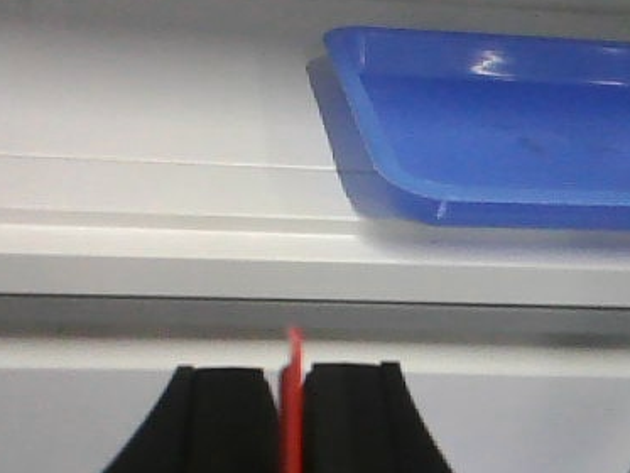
Where along the depth axis is point (x=439, y=154), counting from the camera, in millimetres? Tell me briefly. The camera is 501 millimetres from point (x=439, y=154).
How far is point (x=549, y=100) from me, looking through this camera, in millimetres? Tell me briefly. Depth: 591 millimetres.
whether point (x=603, y=232) is farther from the viewer than point (x=421, y=14) No
What's the distance to point (x=514, y=230) from the camera position, in millimetres? Tell me briefly. That's 451 millimetres.
Based on this photo, what's the distance between point (x=308, y=7) and point (x=421, y=14), in millimetres? Tell me briefly. It's about 104 millimetres.
